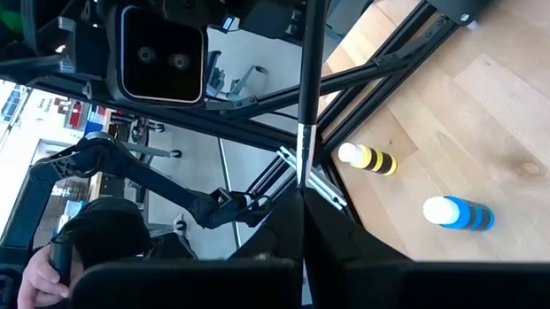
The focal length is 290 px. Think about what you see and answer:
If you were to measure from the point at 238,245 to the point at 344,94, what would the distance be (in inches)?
80.63

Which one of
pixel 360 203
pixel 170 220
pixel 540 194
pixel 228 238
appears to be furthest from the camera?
pixel 170 220

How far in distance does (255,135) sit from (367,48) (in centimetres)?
27.2

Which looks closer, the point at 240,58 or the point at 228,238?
the point at 228,238

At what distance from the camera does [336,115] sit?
1.813 ft

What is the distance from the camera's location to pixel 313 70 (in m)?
0.089

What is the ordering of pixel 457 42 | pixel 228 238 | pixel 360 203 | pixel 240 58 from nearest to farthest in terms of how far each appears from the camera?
pixel 457 42 → pixel 360 203 → pixel 228 238 → pixel 240 58

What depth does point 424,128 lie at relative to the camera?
0.416 metres

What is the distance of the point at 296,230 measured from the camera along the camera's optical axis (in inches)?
2.83

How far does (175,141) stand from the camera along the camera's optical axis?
4.408 metres

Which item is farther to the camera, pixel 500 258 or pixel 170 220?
pixel 170 220

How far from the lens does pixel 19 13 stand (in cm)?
15.2

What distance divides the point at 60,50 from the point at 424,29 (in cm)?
46.3

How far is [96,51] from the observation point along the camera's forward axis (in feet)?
0.458

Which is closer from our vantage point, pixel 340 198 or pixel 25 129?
pixel 340 198

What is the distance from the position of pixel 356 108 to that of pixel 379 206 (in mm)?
173

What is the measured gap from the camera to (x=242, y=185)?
249.5cm

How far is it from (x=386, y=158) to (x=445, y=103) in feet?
0.362

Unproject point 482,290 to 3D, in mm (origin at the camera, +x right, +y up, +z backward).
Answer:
(25, -17, -35)

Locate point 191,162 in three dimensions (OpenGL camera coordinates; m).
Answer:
(-1.064, -0.101, -3.686)

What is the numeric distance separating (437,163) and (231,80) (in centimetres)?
290.2

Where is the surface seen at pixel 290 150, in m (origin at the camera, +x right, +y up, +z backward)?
(0.028, 0.006, -0.516)

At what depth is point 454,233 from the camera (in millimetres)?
356
